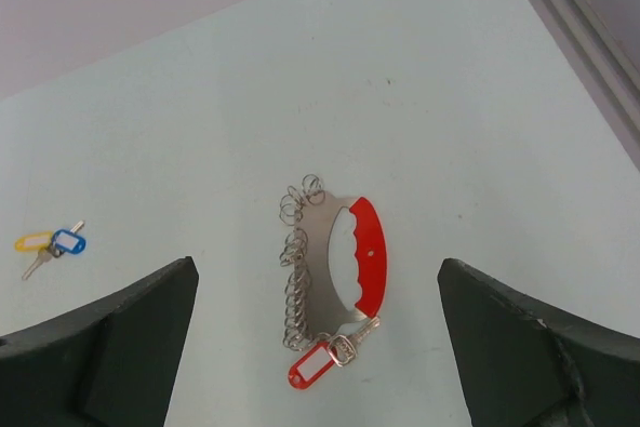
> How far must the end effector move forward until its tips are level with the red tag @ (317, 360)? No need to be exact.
Roughly 2 inches.
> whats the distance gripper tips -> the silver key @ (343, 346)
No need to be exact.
That's about 9 inches.
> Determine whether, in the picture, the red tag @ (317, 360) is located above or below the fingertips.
The red tag @ (317, 360) appears below the fingertips in the picture.
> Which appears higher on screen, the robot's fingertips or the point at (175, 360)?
The robot's fingertips are higher in the photo.
